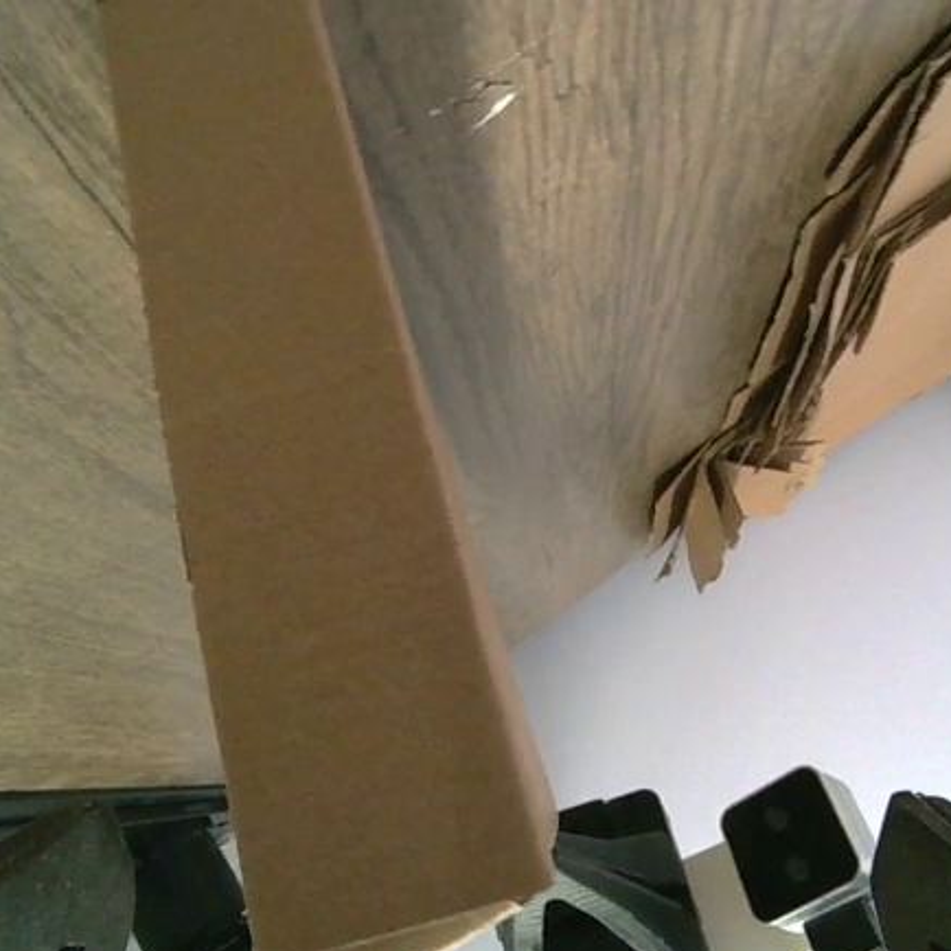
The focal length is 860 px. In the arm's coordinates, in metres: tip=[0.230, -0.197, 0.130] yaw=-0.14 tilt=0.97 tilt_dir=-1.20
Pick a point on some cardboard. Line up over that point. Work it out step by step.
Cardboard: pixel (393, 809)
Going straight down, the gripper lands at: (10, 125)
Gap right in the image ≈ -0.007 m, ignoring height (the point only appears right of the landing spot because of the viewpoint)
Gap up in the image ≈ 0.006 m, ignoring height (the point only appears below the landing spot because of the viewpoint)
Image right, in the arm's axes = (cos(yaw), sin(yaw)) = (cos(-0.14), sin(-0.14)) = (0.990, -0.140)
Image up, in the arm's axes = (-sin(yaw), cos(yaw)) = (0.140, 0.990)
Move = gap right × image right + gap up × image up = -0.007 × (0.990, -0.140) + 0.006 × (0.140, 0.990) = (-0.006, 0.007) m
New position = tip + move = (0.230, -0.197) + (-0.006, 0.007) = (0.224, -0.190) m
Distance to move = √((-0.006)² + 0.007²) = 0.009 m
Lined up before the move (within 0.02 m)? 0.009 < 0.02, so yes
